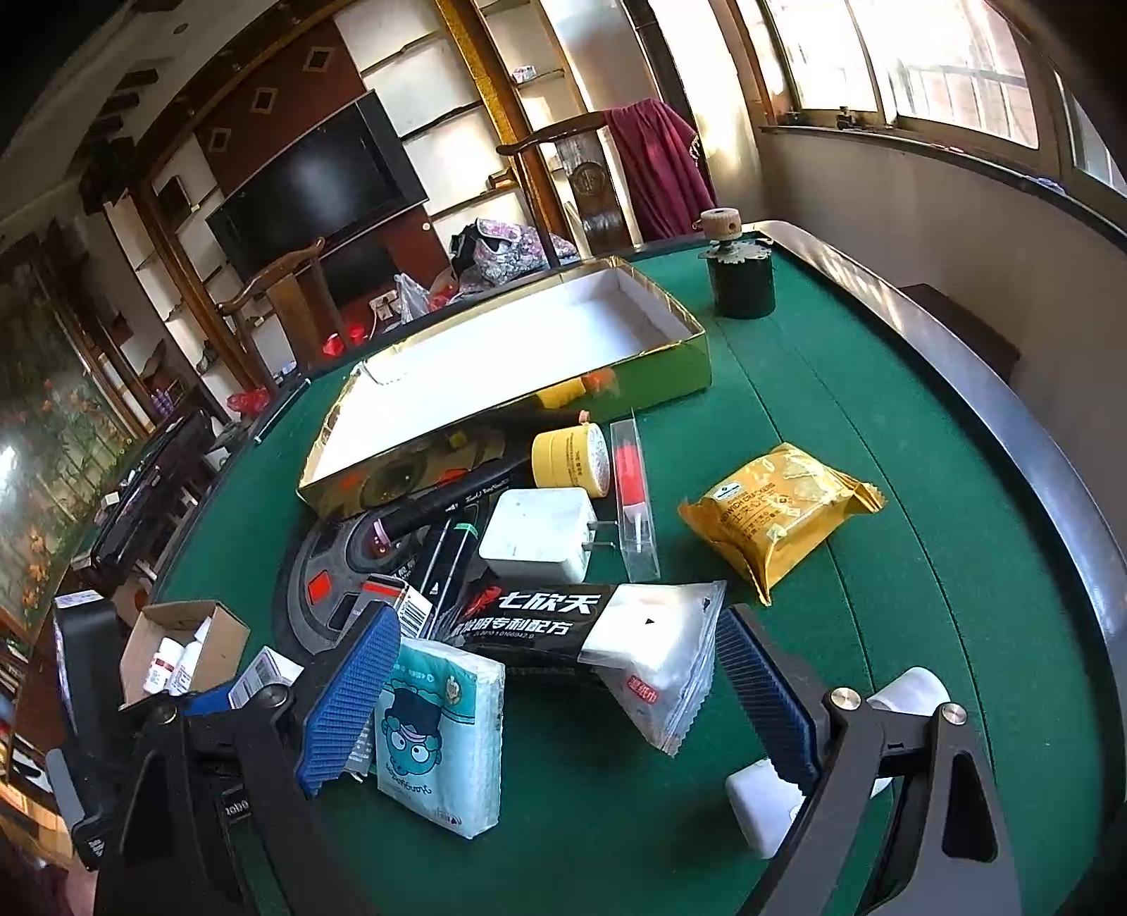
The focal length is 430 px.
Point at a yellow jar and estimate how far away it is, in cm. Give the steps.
Pixel: (570, 457)
Edges: (532, 469), (608, 458)
Size in pixels = sqrt((608 - 532)^2 + (469 - 458)^2) = 77 px
Actual size: about 4.1 cm
Depth = focal length * actual size / size in pixels = 430 * 4.1 / 77 = 22.9 cm
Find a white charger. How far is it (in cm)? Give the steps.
Pixel: (534, 535)
Edges: (482, 539), (595, 535)
Size in pixels = sqrt((595 - 482)^2 + (539 - 535)^2) = 113 px
Actual size: about 5.7 cm
Depth = focal length * actual size / size in pixels = 430 * 5.7 / 113 = 21.7 cm
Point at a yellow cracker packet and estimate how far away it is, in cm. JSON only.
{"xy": [775, 515], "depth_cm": 16.2}
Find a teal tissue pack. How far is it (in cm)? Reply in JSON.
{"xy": [438, 734], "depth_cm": 13.6}
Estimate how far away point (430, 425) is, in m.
0.366
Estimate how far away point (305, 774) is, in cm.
5.3
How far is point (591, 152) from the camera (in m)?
0.896
